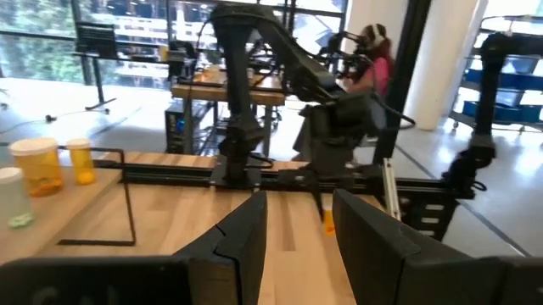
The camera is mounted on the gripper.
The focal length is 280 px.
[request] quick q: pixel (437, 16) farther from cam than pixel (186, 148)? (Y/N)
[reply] Y
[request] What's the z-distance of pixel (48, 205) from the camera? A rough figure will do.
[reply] 1 foot
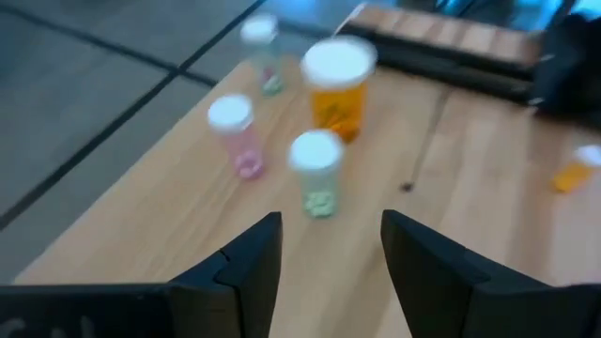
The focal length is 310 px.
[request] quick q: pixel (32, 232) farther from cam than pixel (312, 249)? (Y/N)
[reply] Y
